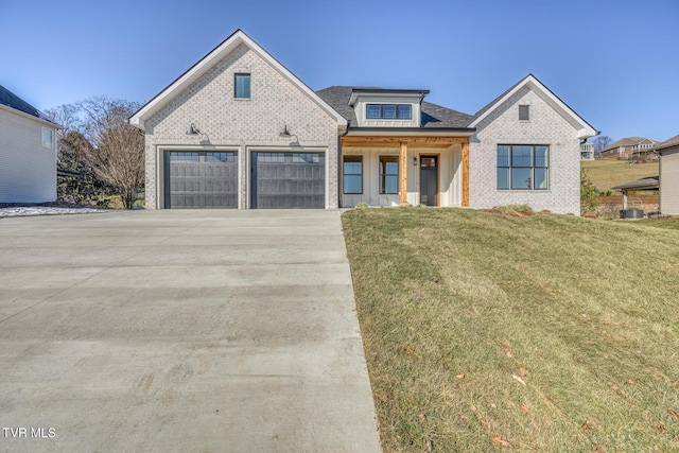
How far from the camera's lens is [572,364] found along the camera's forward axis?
11.2ft

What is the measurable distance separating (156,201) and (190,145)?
2541 millimetres

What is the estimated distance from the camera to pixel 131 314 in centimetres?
412

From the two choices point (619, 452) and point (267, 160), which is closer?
point (619, 452)

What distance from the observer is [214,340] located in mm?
3580

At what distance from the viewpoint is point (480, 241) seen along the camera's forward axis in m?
7.19

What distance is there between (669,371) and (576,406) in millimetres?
1575

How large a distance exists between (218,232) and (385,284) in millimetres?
4895

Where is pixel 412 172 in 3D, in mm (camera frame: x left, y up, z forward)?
(-3501, 2606, 17344)

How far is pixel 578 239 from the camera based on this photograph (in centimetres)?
795

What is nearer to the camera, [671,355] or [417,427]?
[417,427]

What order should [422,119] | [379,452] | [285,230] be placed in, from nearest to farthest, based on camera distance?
[379,452] → [285,230] → [422,119]

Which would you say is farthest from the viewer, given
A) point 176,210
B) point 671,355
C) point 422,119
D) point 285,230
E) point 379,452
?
point 422,119

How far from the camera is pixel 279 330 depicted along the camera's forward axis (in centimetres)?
376

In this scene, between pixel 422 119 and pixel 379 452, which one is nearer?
pixel 379 452

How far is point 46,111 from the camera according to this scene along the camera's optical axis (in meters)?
34.7

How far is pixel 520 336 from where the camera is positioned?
3736 mm

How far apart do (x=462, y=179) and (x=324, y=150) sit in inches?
248

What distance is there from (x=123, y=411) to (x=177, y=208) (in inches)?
504

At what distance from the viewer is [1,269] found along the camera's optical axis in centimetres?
565

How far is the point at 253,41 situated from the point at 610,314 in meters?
14.5

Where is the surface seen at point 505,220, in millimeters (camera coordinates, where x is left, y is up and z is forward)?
(-4453, 171, 9656)

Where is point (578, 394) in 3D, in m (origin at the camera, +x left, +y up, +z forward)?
(-1.97, -1.38, 2.97)
